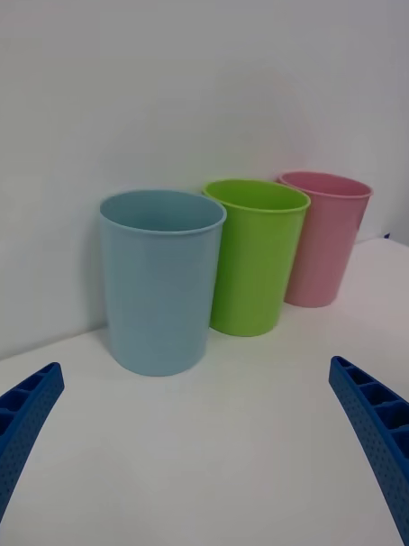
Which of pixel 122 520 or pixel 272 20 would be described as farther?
pixel 272 20

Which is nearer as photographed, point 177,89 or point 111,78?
point 111,78

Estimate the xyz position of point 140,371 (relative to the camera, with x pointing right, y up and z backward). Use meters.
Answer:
(-0.090, -0.138, -0.494)

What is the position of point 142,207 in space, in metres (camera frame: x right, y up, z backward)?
(-0.091, 0.096, -0.518)

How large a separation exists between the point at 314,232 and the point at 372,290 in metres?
0.255

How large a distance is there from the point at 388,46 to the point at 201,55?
1.492 ft

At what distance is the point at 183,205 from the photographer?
0.525 m

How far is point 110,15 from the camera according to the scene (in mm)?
403

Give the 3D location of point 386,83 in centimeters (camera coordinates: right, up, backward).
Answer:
(38.6, 40.3, -74.8)

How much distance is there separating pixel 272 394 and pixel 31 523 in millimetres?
307

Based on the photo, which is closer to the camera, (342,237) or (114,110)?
(114,110)

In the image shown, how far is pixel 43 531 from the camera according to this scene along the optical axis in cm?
32.2

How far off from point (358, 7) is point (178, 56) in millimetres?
379

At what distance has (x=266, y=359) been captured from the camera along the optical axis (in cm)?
54.7

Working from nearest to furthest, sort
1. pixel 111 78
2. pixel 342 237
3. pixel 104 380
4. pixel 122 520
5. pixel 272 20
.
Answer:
pixel 122 520, pixel 111 78, pixel 104 380, pixel 272 20, pixel 342 237

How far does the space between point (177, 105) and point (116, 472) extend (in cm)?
46.9

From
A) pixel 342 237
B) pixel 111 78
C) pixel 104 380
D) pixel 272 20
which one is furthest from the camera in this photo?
pixel 342 237

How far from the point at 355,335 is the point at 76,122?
54.6 centimetres

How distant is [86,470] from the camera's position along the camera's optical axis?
14.72 inches

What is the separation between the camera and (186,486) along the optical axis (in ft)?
1.196

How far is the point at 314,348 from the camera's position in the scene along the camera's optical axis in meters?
0.580

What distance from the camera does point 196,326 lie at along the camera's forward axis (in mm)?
486

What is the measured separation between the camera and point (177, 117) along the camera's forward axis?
505 mm
